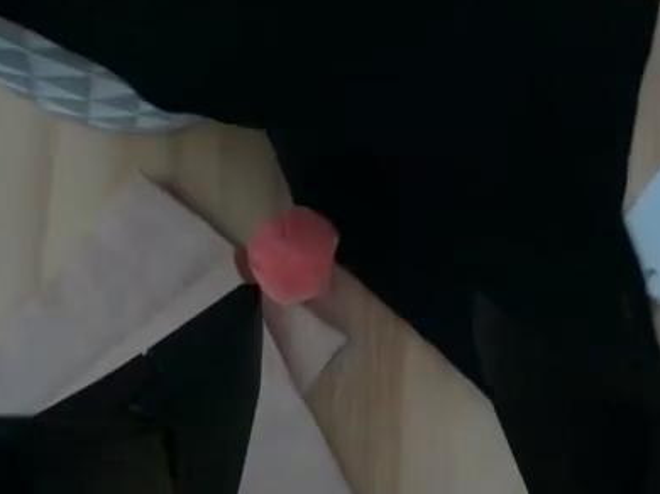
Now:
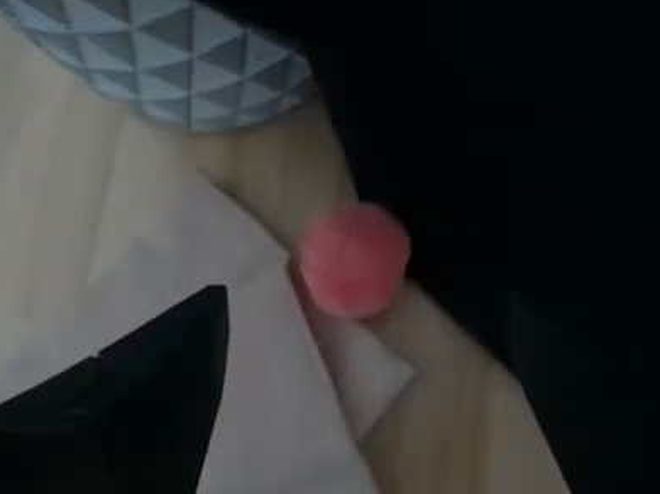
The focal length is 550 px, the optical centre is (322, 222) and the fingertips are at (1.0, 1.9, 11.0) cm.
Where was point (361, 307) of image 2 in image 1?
[303, 294]
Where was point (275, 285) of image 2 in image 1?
[228, 277]
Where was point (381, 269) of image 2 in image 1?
[318, 265]
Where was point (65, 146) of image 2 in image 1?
out of view
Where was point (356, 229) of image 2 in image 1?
[296, 234]
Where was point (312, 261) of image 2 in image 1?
[258, 259]
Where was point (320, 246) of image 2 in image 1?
[266, 247]
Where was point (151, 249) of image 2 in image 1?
[103, 246]
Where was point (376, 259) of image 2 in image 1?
[313, 257]
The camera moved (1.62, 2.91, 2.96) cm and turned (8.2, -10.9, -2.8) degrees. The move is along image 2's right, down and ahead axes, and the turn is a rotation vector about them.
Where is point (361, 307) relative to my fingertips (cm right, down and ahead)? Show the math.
In image 1: (303, 294)
Lens distortion: small
With the camera's turn undone = (303, 294) rotated by (-8.2, 10.9, 2.8) degrees = (404, 379)
Shift in y = 379 - 307 = 72 px
Pixels from centre = 379 - 222 = 157 px
Depth = (focal length * move down - pixels from centre * move ahead) / shift = (550 * 2.91 - 157 * 2.96) / 72 = (1600.5 - 464.72) / 72 = 1135.78 / 72 = 15.8 cm
Right of the camera = (x - centre x) * depth / focal length = (361 - 322) * 15.8 / 550 = 1.1 cm
Down from the camera = (y - centre y) * depth / focal length = (307 - 222) * 15.8 / 550 = 2.4 cm
Offset = (right, down, depth) - fingertips = (1.1, 2.4, 15.8) - (1.0, 1.9, 11.0) = (0.1, 0.5, 4.8) cm
Between the fingers? no
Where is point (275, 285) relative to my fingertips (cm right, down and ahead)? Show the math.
In image 1: (228, 277)
Lens distortion: small
With the camera's turn undone = (228, 277) rotated by (-8.2, 10.9, 2.8) degrees = (328, 355)
Shift in y = 355 - 285 = 70 px
Pixels from centre = 355 - 222 = 133 px
Depth = (focal length * move down - pixels from centre * move ahead) / shift = (550 * 2.91 - 133 * 2.96) / 70 = (1600.5 - 393.68) / 70 = 1206.82 / 70 = 17.2 cm
Right of the camera = (x - centre x) * depth / focal length = (275 - 322) * 17.2 / 550 = -1.5 cm
Down from the camera = (y - centre y) * depth / focal length = (285 - 222) * 17.2 / 550 = 2.0 cm
Offset = (right, down, depth) - fingertips = (-1.5, 2.0, 17.2) - (1.0, 1.9, 11.0) = (-2.5, 0.1, 6.2) cm
Between the fingers? no
